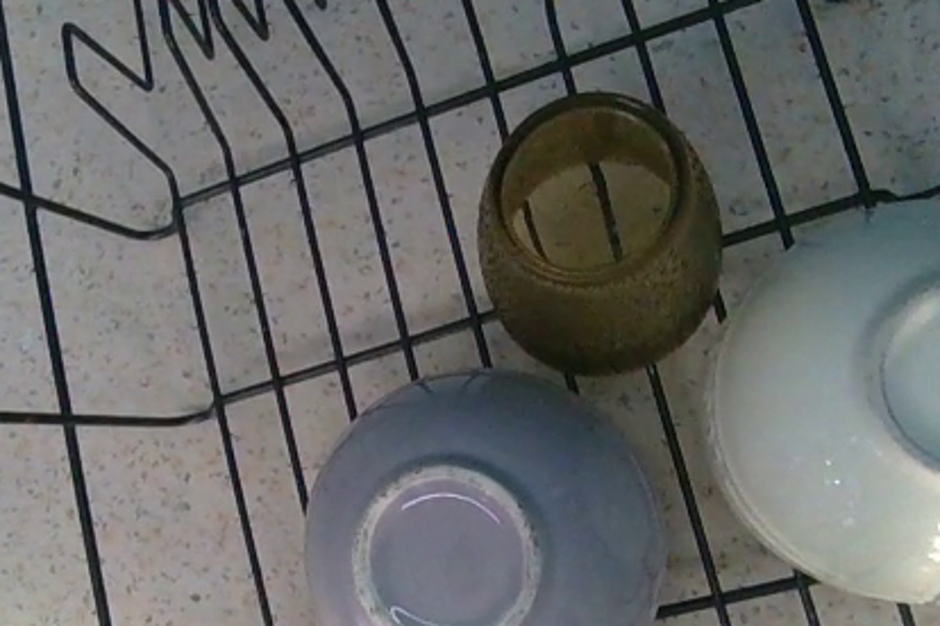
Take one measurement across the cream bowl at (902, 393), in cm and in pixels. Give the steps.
Real size ≈ 10.3 cm
Edge pixels: (901, 205), (901, 599)
Size in the image = 599 - 205 = 394 px
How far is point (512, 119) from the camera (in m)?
0.330
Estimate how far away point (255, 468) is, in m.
0.352
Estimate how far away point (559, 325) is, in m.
0.245
